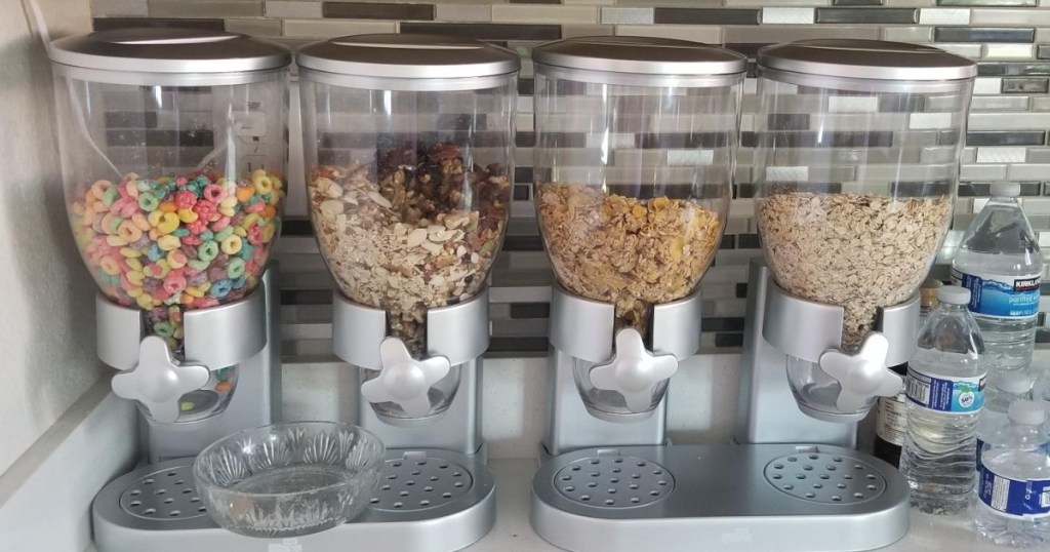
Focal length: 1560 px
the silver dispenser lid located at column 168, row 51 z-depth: 110.5 cm.
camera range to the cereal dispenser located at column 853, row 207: 116.6 cm.
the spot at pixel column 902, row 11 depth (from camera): 133.0 cm.
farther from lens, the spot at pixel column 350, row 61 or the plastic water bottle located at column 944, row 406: The plastic water bottle located at column 944, row 406.
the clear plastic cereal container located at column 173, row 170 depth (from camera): 113.4 cm.
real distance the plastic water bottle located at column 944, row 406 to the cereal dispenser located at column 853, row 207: 21.0 cm.
